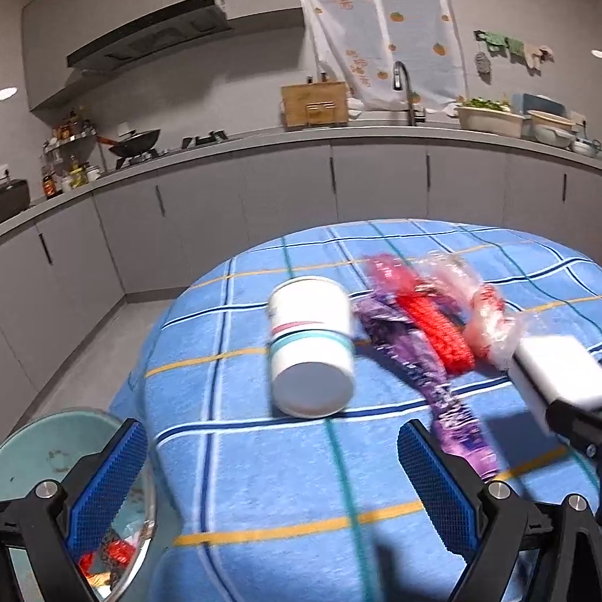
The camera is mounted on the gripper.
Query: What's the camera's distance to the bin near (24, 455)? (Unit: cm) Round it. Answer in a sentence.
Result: The camera is separated from the bin near (24, 455) by 25 cm.
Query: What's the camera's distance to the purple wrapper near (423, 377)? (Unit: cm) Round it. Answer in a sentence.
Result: The camera is separated from the purple wrapper near (423, 377) by 22 cm.
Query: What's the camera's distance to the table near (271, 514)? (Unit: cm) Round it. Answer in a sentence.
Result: The camera is separated from the table near (271, 514) by 15 cm.
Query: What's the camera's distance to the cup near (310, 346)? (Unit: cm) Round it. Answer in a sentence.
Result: The camera is separated from the cup near (310, 346) by 19 cm.
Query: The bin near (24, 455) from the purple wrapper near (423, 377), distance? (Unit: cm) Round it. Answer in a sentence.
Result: The straight-line distance between the bin near (24, 455) and the purple wrapper near (423, 377) is 39 cm.
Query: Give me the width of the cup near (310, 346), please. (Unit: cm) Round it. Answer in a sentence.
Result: The cup near (310, 346) is roughly 6 cm across.
